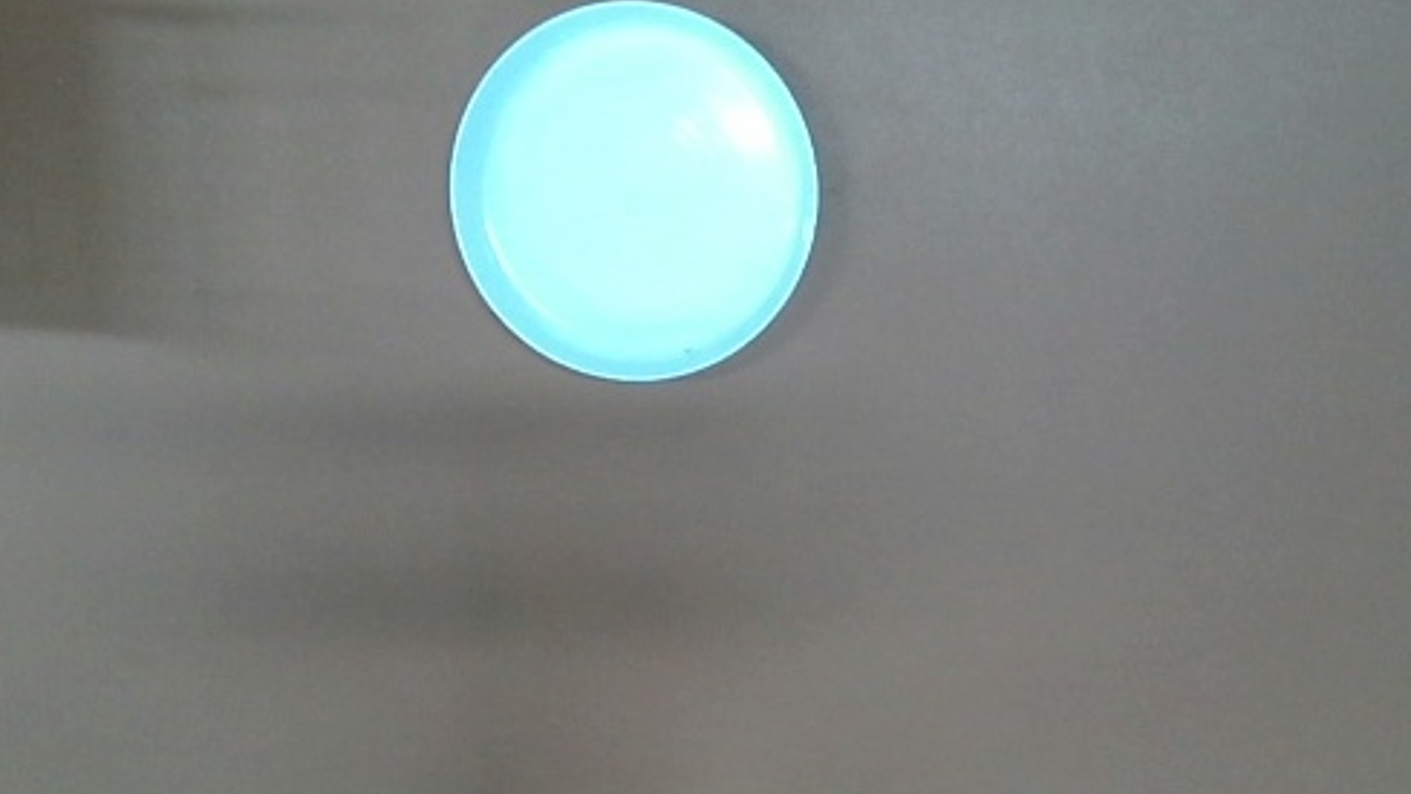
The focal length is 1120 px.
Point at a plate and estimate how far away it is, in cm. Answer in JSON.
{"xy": [633, 166], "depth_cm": 56.3}
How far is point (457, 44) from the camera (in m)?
0.556
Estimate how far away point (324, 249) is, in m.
0.582
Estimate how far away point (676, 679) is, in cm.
63.6
